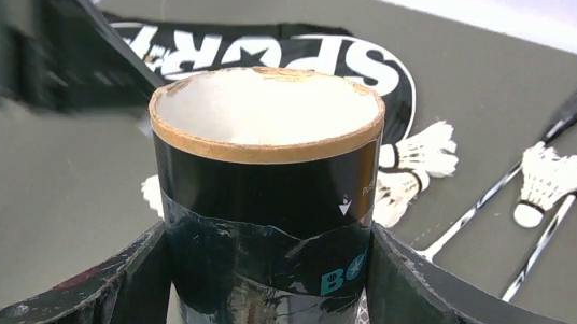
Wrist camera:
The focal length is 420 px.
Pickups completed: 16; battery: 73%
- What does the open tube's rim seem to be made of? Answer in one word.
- Cardboard
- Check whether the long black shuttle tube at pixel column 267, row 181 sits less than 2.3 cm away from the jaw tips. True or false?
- false
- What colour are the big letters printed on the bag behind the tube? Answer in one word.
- White
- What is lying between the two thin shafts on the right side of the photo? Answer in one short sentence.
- A shuttlecock is lying between the two thin shafts.
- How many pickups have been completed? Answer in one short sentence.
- 16 pickups have been completed.
